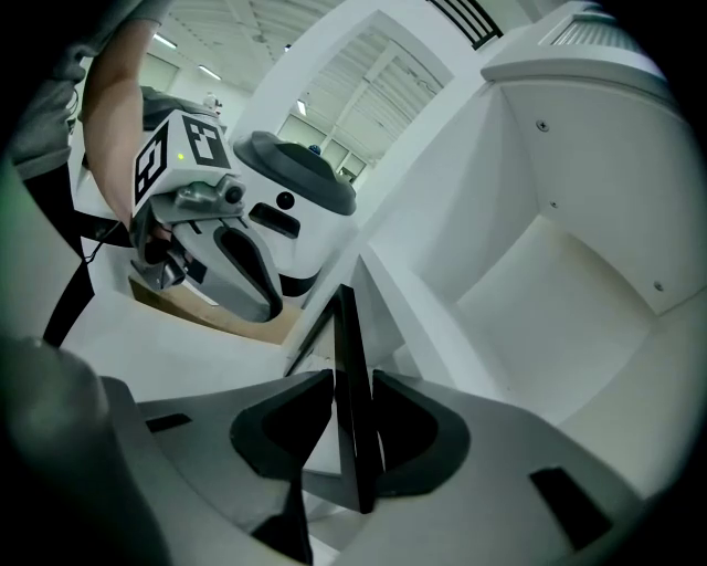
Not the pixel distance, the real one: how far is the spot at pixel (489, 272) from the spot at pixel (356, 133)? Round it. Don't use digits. one hundred eighty-four inches
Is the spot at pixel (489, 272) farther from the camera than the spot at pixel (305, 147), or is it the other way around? the spot at pixel (305, 147)
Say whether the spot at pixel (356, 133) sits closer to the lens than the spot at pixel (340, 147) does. yes
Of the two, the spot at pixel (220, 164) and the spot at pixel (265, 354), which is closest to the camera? the spot at pixel (220, 164)
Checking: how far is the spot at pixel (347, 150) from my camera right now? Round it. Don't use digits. one hundred seventy-five inches
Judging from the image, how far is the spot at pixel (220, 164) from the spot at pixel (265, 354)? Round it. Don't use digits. eleven inches
